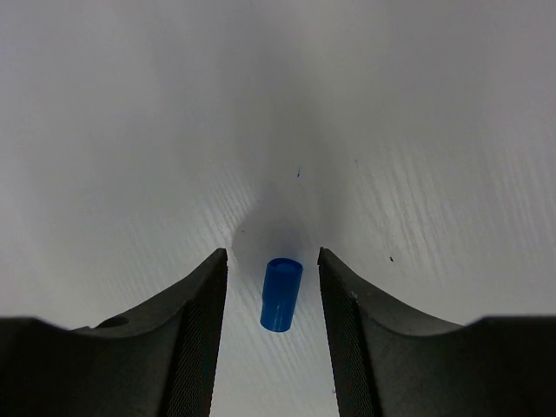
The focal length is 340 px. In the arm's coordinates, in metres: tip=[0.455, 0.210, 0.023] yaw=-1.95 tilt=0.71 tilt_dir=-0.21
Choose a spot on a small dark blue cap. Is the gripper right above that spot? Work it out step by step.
Small dark blue cap: at (282, 278)
Where the gripper would land: (275, 249)
Offset right in the picture: about 0.005 m
Offset up in the picture: about -0.010 m
Picture right, in the arm's axes = (cos(yaw), sin(yaw)) = (cos(-1.95), sin(-1.95)) = (-0.370, -0.929)
Picture up, in the arm's axes = (-sin(yaw), cos(yaw)) = (0.929, -0.370)
Move = offset right * picture right + offset up * picture up = 0.005 * (-0.370, -0.929) + (-0.010) * (0.929, -0.370) = (-0.011, -0.001) m
New position = tip + move = (0.455, 0.210) + (-0.011, -0.001) = (0.444, 0.209) m
Length of the move = sqrt((-0.011)^2 + (-0.001)^2) = 0.011 m
Lined up (within 0.02 m)? 0.011 < 0.02, so yes
